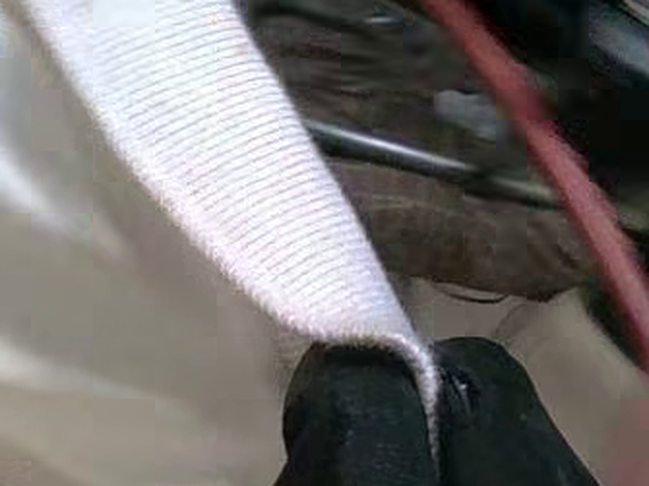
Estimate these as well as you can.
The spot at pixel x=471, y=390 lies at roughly 3.0 inches from the camera.
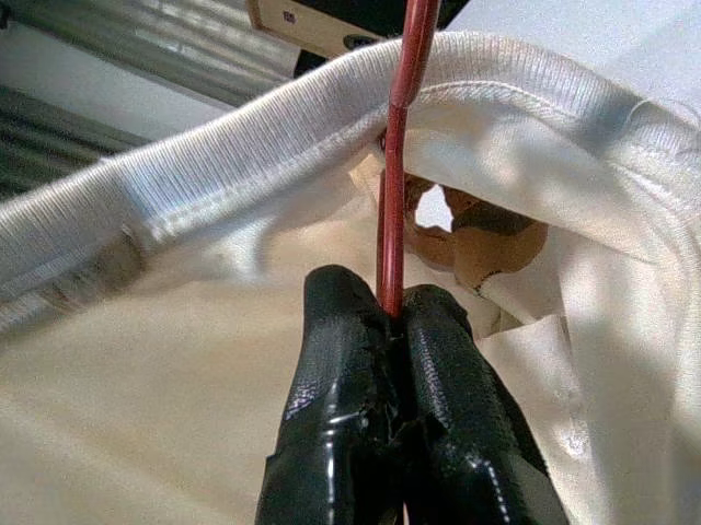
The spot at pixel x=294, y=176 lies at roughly 3.6 inches from the camera.
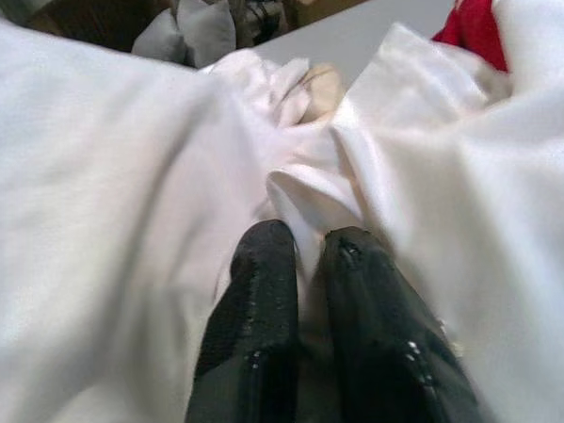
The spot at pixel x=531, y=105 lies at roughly 3.5 inches from the camera.
